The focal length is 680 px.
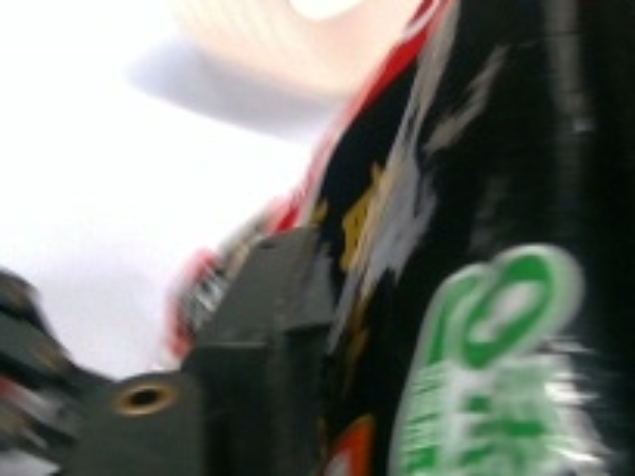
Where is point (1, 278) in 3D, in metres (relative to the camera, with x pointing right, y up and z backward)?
(-0.092, -0.012, -0.214)

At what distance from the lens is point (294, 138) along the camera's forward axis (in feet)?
1.02

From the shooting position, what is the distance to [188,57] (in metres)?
0.38

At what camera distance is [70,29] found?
446 millimetres

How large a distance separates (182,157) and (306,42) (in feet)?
0.28

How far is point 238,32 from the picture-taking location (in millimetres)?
322

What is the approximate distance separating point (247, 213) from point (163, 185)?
5.1 centimetres

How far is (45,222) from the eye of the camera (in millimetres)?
328

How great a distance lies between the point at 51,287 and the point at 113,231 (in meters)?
0.03

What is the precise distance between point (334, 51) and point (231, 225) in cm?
8.5

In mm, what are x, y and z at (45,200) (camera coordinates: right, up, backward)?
(-127, 18, -338)

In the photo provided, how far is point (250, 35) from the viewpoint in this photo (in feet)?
1.03

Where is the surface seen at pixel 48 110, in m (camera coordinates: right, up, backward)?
(-0.144, 0.069, -0.389)

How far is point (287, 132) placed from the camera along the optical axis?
0.32m

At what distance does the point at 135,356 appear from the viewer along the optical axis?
0.858 feet

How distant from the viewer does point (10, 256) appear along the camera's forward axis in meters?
0.32
